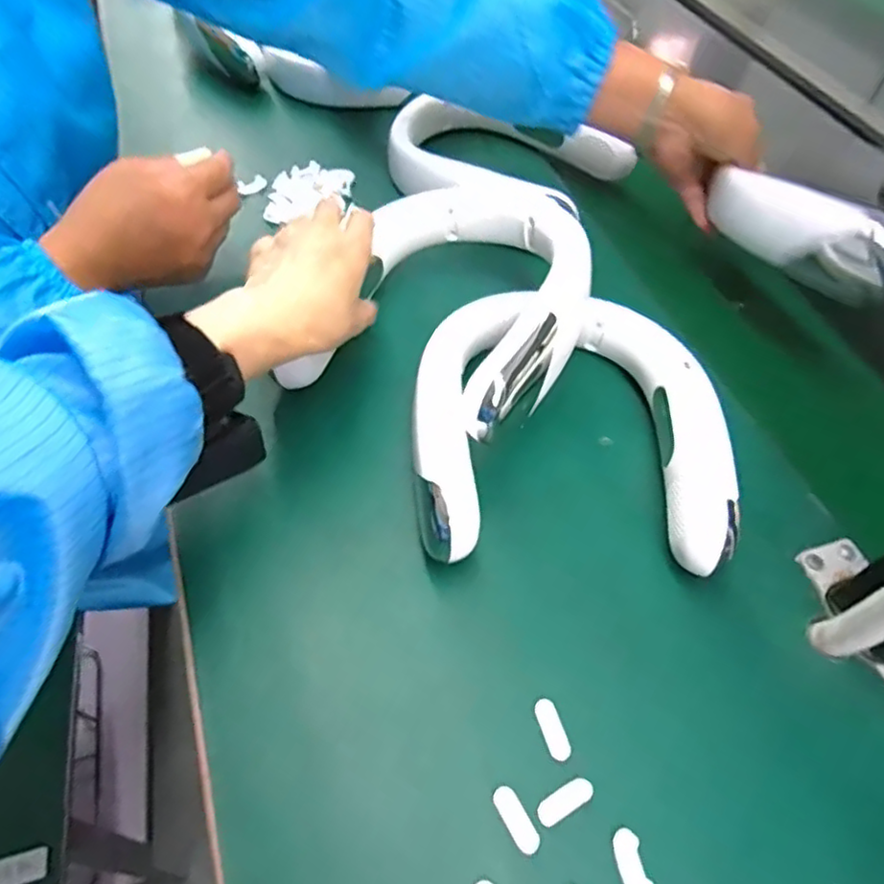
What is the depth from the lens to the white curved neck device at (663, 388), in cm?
41.2
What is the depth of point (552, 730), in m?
0.318
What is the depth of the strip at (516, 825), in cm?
29.6
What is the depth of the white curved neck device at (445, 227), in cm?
44.0
